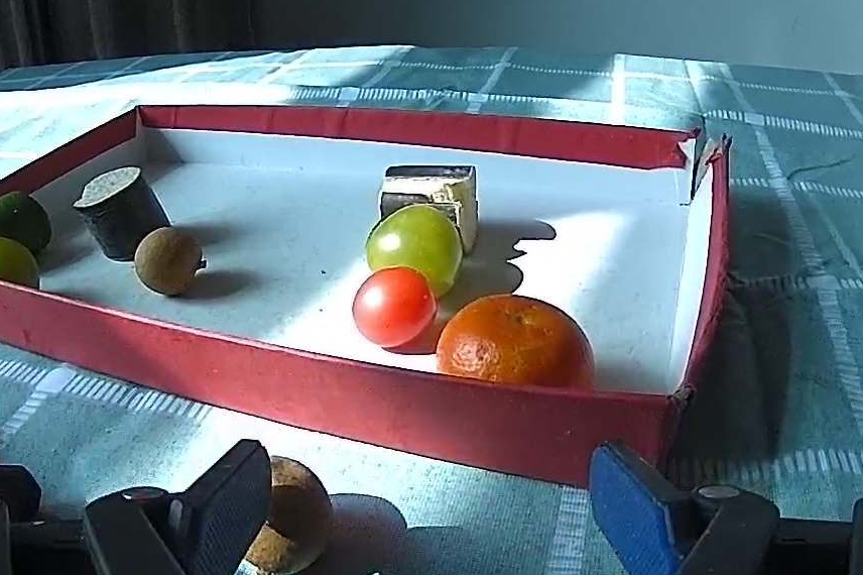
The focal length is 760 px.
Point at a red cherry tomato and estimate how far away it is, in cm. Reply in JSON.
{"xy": [391, 309], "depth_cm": 24.4}
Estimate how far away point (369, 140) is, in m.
0.375
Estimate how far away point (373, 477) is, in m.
0.202
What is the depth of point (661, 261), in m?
0.292
